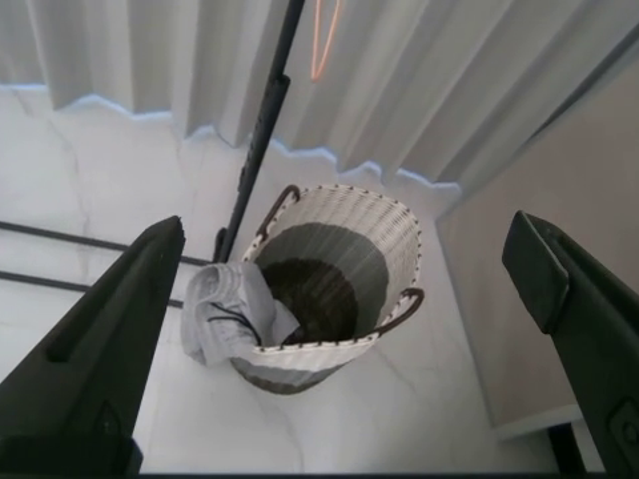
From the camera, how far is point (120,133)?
Looks like 141.3 cm.
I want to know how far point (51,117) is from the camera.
135.2 cm or so.
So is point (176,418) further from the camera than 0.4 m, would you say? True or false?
true
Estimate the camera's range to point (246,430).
Somewhere near 106.9 cm.
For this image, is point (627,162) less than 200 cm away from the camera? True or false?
true
